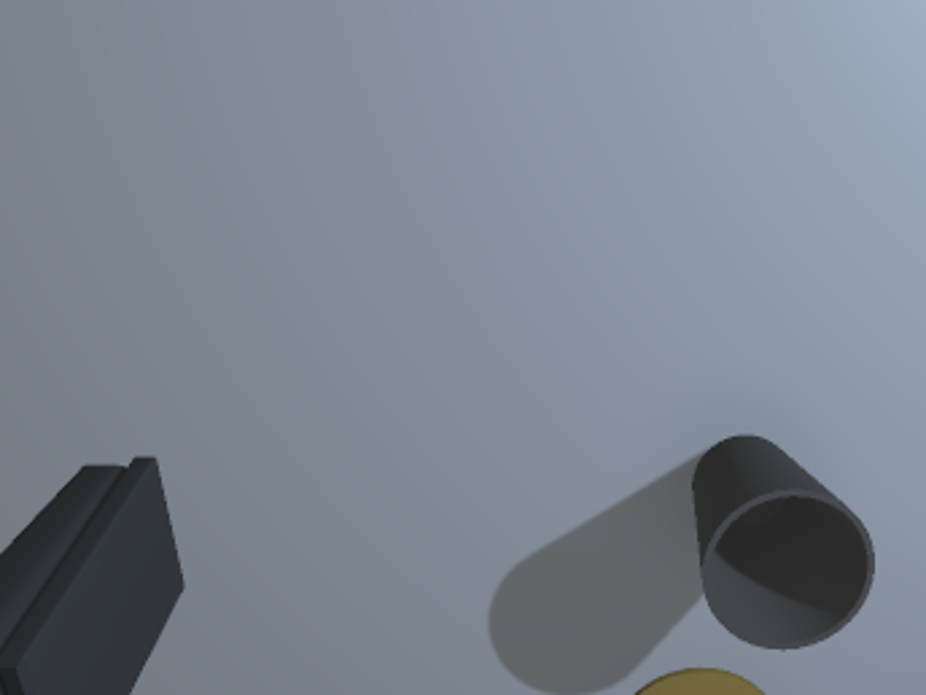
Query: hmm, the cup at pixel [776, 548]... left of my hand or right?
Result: Should be right.
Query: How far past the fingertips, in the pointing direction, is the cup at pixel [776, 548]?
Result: I'd say 32.4 cm.
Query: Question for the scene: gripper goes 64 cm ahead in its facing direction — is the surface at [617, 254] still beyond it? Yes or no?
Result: No.
